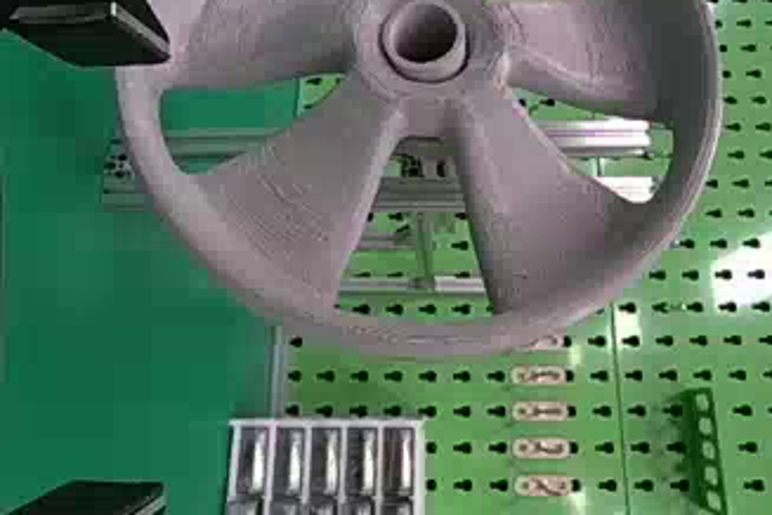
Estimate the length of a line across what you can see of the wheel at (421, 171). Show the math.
Physical span ≈ 25.2 cm
Edge pixels: (140, 171), (707, 171)
Apparent span = 707 - 140 = 567 px
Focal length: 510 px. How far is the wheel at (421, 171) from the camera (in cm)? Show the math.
Distance from the camera = focal length · physical span / apparent span = 510 · 25.2 / 567 = 22.7 cm
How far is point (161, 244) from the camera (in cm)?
46.2
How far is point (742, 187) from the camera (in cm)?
80.7
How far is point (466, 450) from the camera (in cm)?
72.9
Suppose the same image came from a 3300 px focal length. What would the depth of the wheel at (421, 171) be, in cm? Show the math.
Distance from the camera = focal length · physical span / apparent span = 3300 · 25.2 / 567 = 146.7 cm
